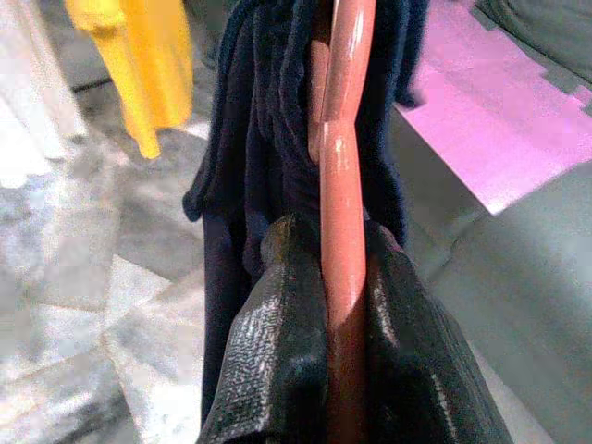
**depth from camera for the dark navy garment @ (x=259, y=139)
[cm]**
12.5cm.

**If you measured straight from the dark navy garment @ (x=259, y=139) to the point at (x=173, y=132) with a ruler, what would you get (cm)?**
109.8cm.

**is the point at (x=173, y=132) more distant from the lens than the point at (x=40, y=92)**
Yep.

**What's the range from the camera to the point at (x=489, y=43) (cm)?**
77.6cm.

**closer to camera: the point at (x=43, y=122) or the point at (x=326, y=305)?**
The point at (x=326, y=305).

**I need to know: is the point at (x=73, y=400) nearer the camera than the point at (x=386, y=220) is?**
Nope.

